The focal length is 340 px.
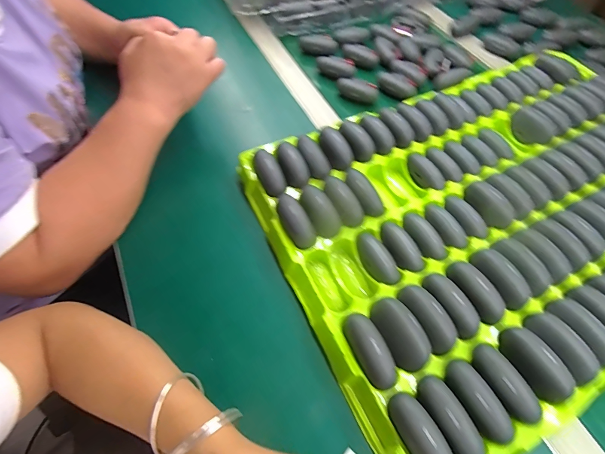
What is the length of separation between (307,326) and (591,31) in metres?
0.752

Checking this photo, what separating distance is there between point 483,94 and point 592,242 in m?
0.261

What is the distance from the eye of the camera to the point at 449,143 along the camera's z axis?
1.504ft

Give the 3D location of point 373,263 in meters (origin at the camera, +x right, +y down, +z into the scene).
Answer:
(0.076, 0.039, 0.361)

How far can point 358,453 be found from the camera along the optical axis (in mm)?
290

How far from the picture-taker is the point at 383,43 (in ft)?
1.902

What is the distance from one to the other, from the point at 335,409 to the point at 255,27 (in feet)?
2.018

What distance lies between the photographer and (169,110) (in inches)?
15.28

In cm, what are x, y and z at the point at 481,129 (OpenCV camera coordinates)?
(25.2, -13.7, 47.5)

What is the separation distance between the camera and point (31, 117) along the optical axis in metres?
0.355

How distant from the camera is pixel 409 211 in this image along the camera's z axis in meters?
0.392

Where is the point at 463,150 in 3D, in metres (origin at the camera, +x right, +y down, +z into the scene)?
(0.217, -0.104, 0.455)

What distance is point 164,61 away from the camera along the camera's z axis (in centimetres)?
37.2

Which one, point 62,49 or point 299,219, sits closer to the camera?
point 299,219

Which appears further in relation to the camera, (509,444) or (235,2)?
(235,2)

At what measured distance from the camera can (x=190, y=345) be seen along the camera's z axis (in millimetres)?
329

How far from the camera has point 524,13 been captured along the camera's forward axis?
2.139ft

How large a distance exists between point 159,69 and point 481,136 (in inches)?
16.65

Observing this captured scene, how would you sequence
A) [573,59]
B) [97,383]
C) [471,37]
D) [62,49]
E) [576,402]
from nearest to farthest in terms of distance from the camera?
[97,383] → [576,402] → [62,49] → [573,59] → [471,37]

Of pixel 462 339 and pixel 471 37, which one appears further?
pixel 471 37

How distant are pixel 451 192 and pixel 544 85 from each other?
27.1 cm

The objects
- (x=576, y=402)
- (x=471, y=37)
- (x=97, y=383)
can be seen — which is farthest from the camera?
(x=471, y=37)

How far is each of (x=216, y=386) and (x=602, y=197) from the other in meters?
0.484
